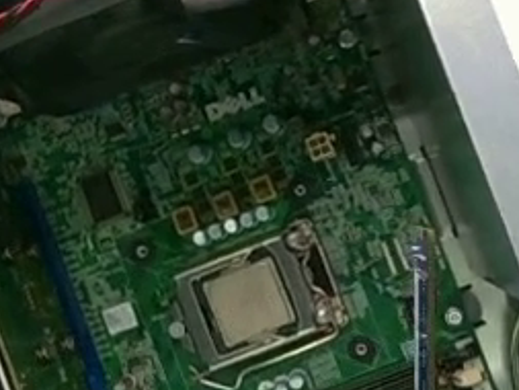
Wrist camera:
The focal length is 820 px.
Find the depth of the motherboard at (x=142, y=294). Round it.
Somewhere near 36cm.
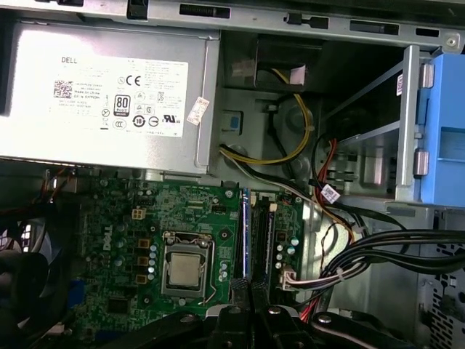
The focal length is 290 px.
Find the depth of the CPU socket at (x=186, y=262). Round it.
Somewhere near 29cm.
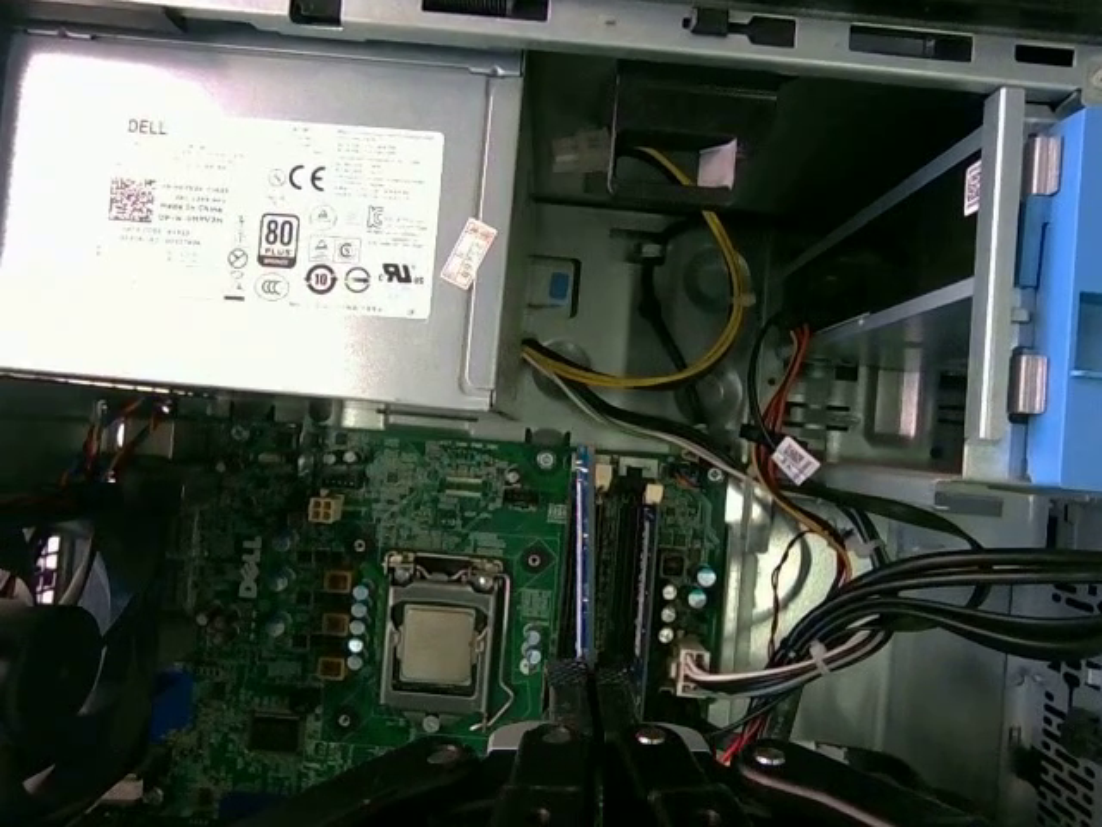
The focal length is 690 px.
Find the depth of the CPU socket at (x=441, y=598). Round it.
Somewhere near 29cm.
